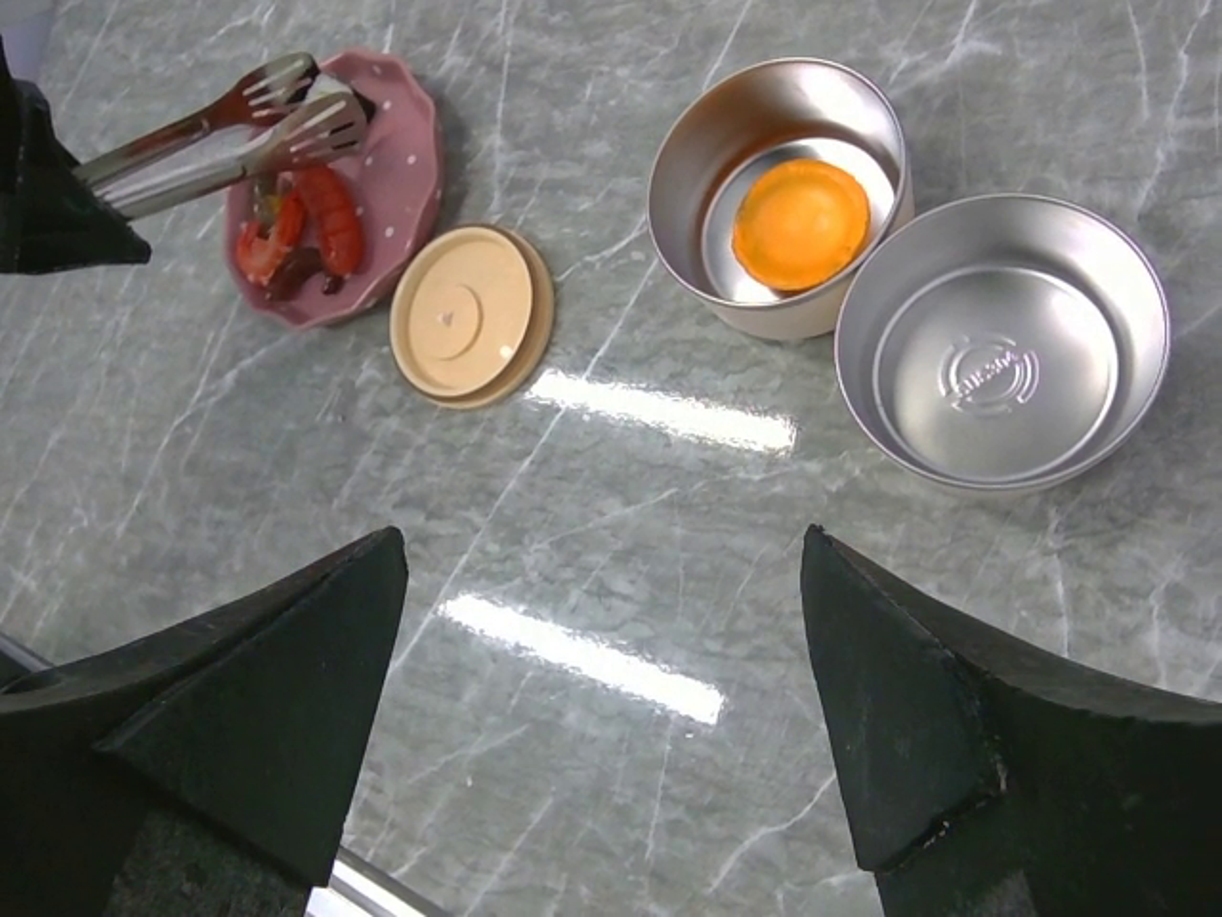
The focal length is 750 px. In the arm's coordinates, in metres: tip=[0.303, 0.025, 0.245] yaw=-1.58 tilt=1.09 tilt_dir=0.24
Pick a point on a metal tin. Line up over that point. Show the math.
Metal tin: pixel (1003, 333)
Spot straight below the gripper: (829, 565)
Error right in the image ~ 0.082 m
Error up in the image ~ 0.101 m
Image right, in the arm's axes = (cos(yaw), sin(yaw)) = (cos(-1.58), sin(-1.58)) = (-0.009, -1.000)
Image up, in the arm's axes = (-sin(yaw), cos(yaw)) = (1.000, -0.009)
Move = error right * image right + error up * image up = 0.082 * (-0.009, -1.000) + 0.101 * (1.000, -0.009) = (0.100, -0.083) m
Target = tip + move = (0.303, 0.025) + (0.100, -0.083) = (0.403, -0.058) m
Distance to move = sqrt(0.100**2 + (-0.083)**2) = 0.130 m
Lined up before moving (within 0.02 m)? 0.130 >= 0.02, so no
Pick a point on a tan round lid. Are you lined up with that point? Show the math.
Tan round lid: pixel (464, 297)
Spot straight below the gripper: (829, 565)
Error right in the image ~ -0.208 m
Error up in the image ~ 0.162 m
Image right, in the arm's axes = (cos(yaw), sin(yaw)) = (cos(-1.58), sin(-1.58)) = (-0.009, -1.000)
Image up, in the arm's axes = (-sin(yaw), cos(yaw)) = (1.000, -0.009)
Move = error right * image right + error up * image up = -0.208 * (-0.009, -1.000) + 0.162 * (1.000, -0.009) = (0.164, 0.207) m
Target = tip + move = (0.303, 0.025) + (0.164, 0.207) = (0.467, 0.232) m
Distance to move = sqrt(0.164**2 + 0.207**2) = 0.264 m
Lined up (within 0.02 m)? 0.264 >= 0.02, so no
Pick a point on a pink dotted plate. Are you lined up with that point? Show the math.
Pink dotted plate: pixel (392, 176)
Spot straight below the gripper: (829, 565)
Error right in the image ~ -0.271 m
Error up in the image ~ 0.257 m
Image right, in the arm's axes = (cos(yaw), sin(yaw)) = (cos(-1.58), sin(-1.58)) = (-0.009, -1.000)
Image up, in the arm's axes = (-sin(yaw), cos(yaw)) = (1.000, -0.009)
Move = error right * image right + error up * image up = -0.271 * (-0.009, -1.000) + 0.257 * (1.000, -0.009) = (0.259, 0.269) m
Target = tip + move = (0.303, 0.025) + (0.259, 0.269) = (0.562, 0.294) m
Distance to move = sqrt(0.259**2 + 0.269**2) = 0.373 m
Lined up (within 0.02 m)? 0.373 >= 0.02, so no
